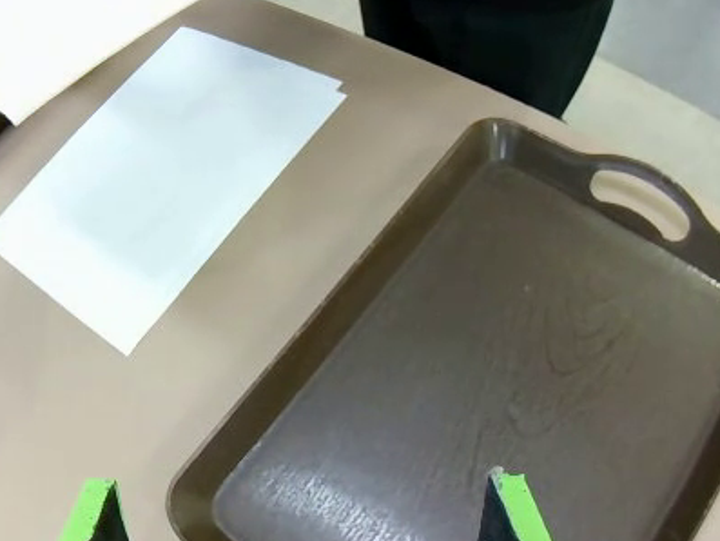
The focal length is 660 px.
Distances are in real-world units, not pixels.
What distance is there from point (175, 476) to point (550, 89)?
1.939ft

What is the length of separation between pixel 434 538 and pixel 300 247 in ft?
0.80

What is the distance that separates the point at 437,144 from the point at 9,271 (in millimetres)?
422

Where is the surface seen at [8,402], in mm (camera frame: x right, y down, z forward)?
(-310, 116, 521)

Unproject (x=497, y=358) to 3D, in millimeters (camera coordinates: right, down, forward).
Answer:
(92, 58, 432)

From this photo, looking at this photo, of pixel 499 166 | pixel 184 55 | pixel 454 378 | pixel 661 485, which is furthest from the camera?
pixel 184 55

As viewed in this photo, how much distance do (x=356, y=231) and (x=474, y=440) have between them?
0.19 m

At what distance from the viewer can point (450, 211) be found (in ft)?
1.63

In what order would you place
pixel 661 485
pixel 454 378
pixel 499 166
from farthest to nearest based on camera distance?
1. pixel 499 166
2. pixel 454 378
3. pixel 661 485

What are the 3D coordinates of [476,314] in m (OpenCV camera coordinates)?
(0.080, 0.030, 0.451)

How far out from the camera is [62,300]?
55.1 centimetres

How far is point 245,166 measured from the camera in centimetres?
57.2

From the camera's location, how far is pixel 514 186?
493 millimetres

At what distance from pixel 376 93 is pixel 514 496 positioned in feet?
1.62

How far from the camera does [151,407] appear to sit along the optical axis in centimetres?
48.1

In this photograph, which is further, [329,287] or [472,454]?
[329,287]

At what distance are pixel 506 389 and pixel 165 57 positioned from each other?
1.653 ft

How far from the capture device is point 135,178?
1.965 ft

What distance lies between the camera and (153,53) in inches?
26.97

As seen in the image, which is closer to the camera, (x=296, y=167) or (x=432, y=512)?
(x=432, y=512)

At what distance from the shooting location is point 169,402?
47.9 centimetres

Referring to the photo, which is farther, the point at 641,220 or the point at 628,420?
the point at 641,220

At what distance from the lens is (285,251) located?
0.52m
